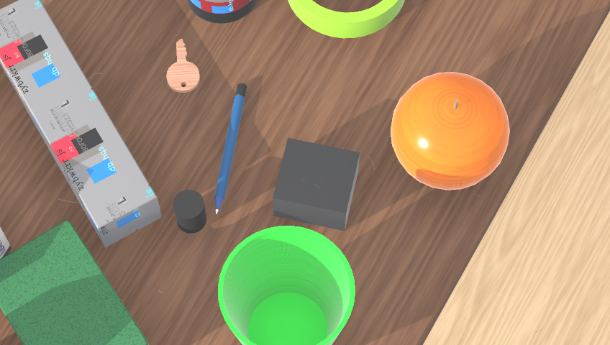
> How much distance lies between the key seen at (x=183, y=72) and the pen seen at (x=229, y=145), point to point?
Approx. 7.1 cm.
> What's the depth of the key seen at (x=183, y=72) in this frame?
Approx. 106.8 cm.
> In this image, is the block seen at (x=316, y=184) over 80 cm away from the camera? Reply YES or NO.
YES.
